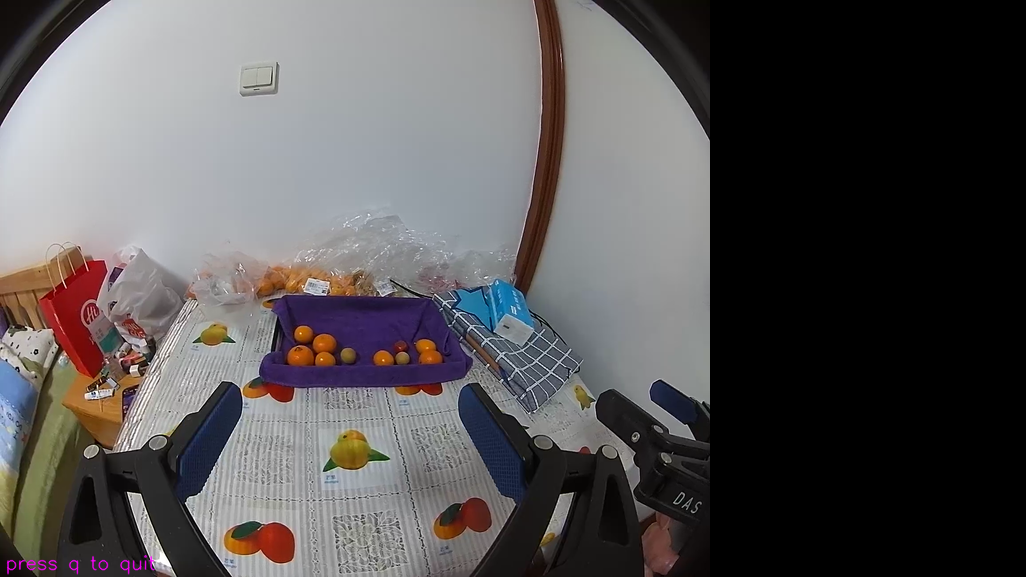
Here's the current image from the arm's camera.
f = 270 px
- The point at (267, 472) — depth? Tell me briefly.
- Maybe 286 mm.
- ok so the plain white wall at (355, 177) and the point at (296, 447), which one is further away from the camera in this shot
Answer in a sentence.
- The plain white wall at (355, 177) is the more distant one.
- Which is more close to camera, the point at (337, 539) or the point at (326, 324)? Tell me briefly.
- The point at (337, 539).
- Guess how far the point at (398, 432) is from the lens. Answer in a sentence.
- I'd say 358 mm.
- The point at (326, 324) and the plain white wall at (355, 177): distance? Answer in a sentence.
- I get 358 mm.
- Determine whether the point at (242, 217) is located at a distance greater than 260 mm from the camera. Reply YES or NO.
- YES
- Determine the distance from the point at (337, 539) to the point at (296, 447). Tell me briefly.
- Roughly 138 mm in a straight line.
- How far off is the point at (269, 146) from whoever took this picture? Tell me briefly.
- About 536 mm.
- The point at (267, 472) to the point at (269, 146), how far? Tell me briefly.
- Best guess: 640 mm.
